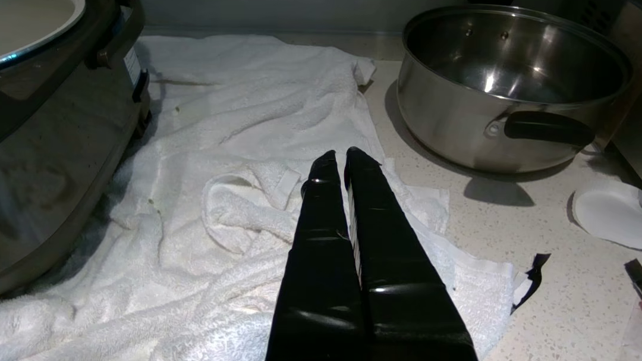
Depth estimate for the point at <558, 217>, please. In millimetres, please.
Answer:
Looks like 410 millimetres.
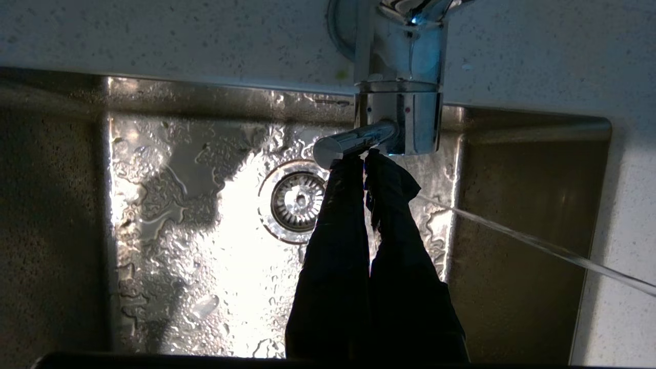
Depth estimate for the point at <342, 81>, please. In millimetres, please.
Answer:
Looks like 212 millimetres.
